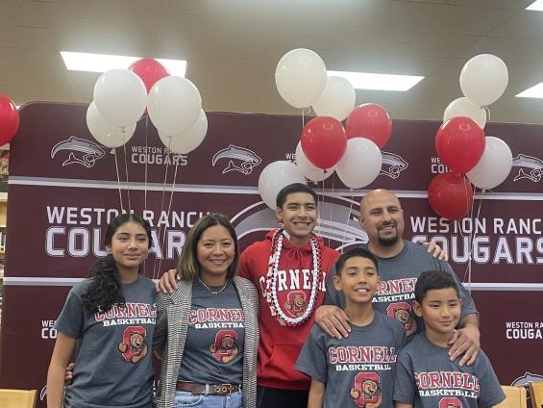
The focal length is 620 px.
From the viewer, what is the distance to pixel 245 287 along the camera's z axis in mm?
2429

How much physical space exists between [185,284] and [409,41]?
12.8 ft

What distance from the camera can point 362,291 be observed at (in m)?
2.15

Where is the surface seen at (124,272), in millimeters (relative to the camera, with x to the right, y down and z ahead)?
(-567, 266, 2419)

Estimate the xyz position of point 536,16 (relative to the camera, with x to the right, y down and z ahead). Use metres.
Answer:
(2.14, -1.50, 5.00)

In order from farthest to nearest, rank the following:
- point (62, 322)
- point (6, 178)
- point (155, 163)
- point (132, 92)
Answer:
point (6, 178) → point (155, 163) → point (132, 92) → point (62, 322)

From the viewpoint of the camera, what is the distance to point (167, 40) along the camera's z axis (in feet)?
18.2

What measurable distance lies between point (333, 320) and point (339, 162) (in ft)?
3.80

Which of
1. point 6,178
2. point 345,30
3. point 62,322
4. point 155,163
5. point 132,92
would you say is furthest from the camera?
point 6,178

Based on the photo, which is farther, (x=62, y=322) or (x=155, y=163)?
(x=155, y=163)

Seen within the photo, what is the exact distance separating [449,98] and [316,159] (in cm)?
473

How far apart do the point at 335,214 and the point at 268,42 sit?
2.61m

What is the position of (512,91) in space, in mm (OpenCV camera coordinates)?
(2684, -1244, 6904)

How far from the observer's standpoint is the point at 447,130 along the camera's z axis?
3148 millimetres

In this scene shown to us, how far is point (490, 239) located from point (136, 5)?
315 cm

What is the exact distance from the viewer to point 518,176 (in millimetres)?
3605

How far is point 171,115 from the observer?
9.42 feet

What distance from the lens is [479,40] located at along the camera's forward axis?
5.48m

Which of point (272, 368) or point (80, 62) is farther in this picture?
point (80, 62)

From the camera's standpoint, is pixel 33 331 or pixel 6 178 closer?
pixel 33 331

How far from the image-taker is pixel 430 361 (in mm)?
2099

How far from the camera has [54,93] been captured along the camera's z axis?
280 inches

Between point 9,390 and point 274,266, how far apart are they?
1350 millimetres
